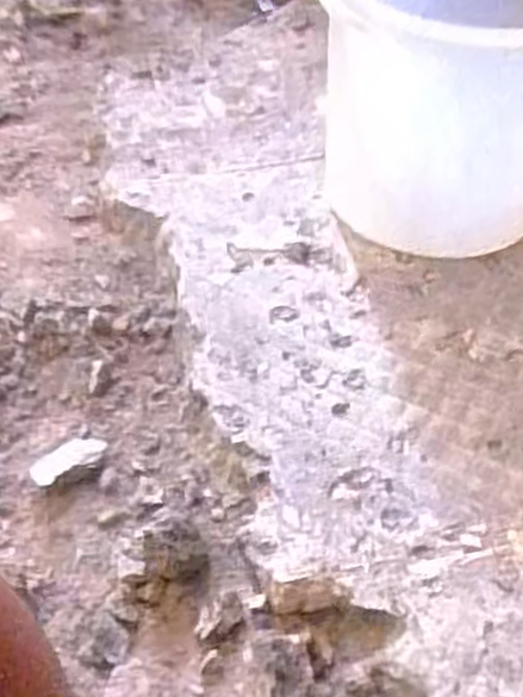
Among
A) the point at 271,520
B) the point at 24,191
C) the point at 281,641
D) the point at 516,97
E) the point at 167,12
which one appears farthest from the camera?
the point at 167,12

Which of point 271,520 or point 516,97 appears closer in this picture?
point 271,520

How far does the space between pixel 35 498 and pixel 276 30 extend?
791 mm

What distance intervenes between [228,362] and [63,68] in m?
0.638

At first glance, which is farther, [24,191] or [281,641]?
[24,191]

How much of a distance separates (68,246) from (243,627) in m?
0.484

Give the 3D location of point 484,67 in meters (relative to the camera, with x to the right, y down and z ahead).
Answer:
(0.178, -0.225, 0.723)

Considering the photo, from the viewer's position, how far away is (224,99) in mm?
1077

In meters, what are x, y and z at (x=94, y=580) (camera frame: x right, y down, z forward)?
(-0.124, 0.172, 0.636)

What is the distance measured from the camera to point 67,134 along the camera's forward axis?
1.092 metres

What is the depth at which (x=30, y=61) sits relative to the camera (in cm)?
118.7

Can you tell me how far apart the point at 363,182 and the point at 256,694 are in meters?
0.513

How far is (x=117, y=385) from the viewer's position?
0.778 metres

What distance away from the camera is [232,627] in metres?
0.605

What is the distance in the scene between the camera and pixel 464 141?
0.791 m

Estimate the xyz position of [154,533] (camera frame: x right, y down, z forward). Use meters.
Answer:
(-0.077, 0.132, 0.619)

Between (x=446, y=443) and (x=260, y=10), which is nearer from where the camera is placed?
(x=446, y=443)

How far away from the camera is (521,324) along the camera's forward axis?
0.791 metres

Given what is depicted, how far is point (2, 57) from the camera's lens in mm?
1198

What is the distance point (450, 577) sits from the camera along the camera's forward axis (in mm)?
614

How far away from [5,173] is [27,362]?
0.355 meters

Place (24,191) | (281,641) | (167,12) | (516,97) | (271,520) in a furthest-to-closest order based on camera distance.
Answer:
(167,12) > (24,191) > (516,97) > (271,520) > (281,641)

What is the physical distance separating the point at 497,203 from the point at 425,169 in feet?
0.244
